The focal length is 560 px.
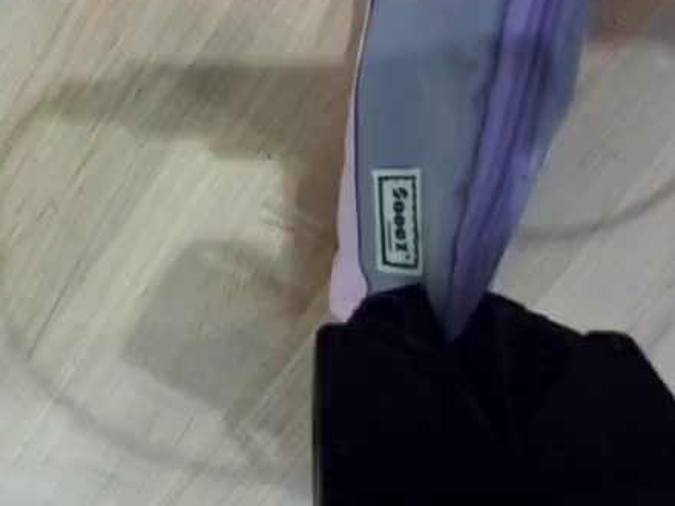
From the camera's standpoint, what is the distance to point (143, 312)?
9.98 inches

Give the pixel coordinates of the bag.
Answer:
[431, 117]

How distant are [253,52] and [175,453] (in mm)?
191

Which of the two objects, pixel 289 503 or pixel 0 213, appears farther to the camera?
pixel 289 503

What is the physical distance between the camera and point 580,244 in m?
0.277

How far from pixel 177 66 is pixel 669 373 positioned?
0.930 ft

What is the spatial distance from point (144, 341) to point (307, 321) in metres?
0.077

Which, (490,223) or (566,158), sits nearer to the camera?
(490,223)

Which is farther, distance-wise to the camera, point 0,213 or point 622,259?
point 622,259

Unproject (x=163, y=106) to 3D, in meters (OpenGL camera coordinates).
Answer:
(-0.076, 0.064, -0.241)

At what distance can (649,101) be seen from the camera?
0.888ft

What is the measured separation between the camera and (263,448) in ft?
0.892

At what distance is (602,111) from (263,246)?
16.9 cm

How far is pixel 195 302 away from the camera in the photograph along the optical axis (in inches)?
10.09

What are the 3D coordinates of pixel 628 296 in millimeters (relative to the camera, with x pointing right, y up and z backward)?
(143, -22, -285)

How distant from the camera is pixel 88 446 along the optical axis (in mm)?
260

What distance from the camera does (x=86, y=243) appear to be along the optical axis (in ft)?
0.805

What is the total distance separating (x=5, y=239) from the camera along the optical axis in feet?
0.788
